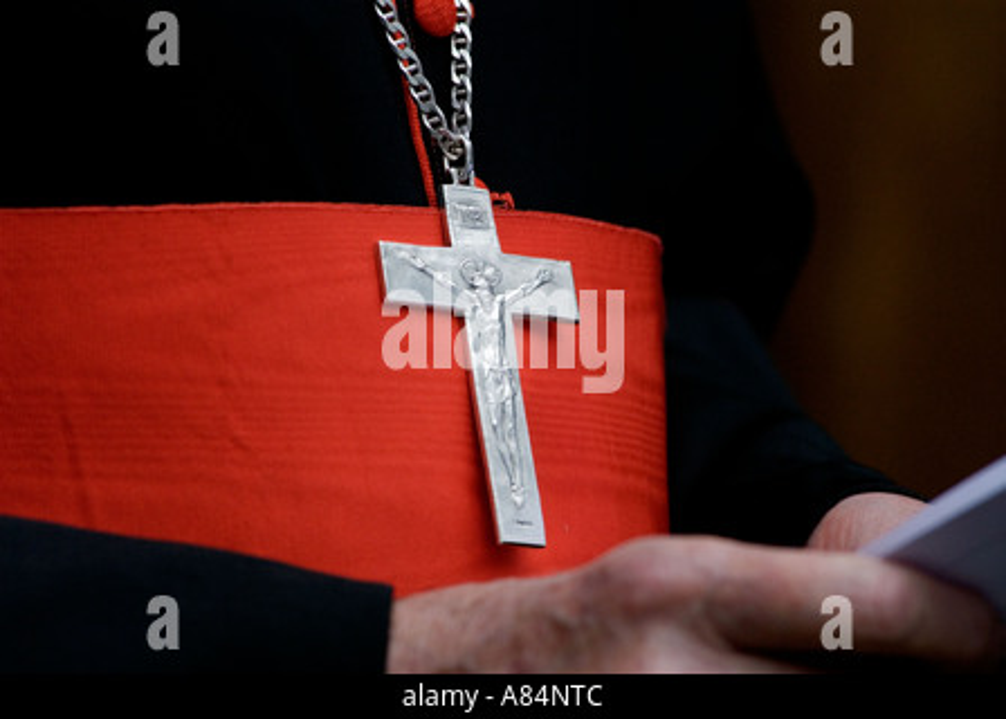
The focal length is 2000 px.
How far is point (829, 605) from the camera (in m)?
0.442
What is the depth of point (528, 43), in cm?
63.8
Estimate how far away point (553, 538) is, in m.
0.558
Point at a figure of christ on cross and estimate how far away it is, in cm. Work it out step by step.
Location: (488, 338)
Edges: (452, 185), (533, 544)
Size in the image = √((533 - 452)² + (544 - 185)²) = 368 px
Real size ≈ 10.2 cm
Depth = focal length × real size / size in the image = 2000 × 10.2 / 368 = 55.4 cm
